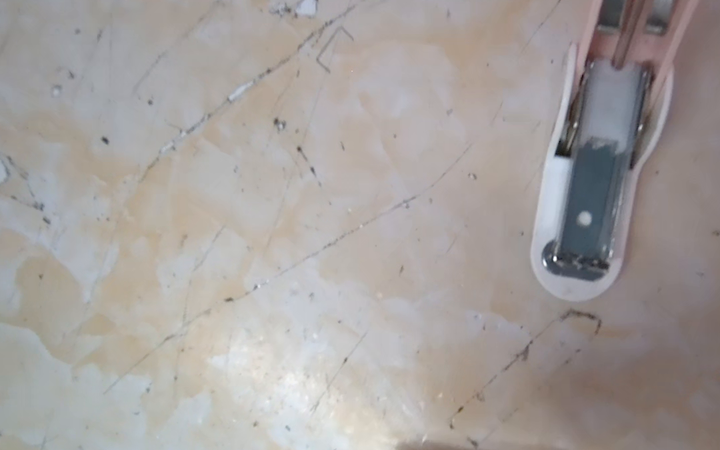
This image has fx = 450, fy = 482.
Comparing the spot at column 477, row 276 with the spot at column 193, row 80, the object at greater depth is the spot at column 193, row 80.
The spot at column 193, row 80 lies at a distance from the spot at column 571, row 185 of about 12.5 centimeters.
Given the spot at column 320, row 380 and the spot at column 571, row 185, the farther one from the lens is the spot at column 320, row 380.
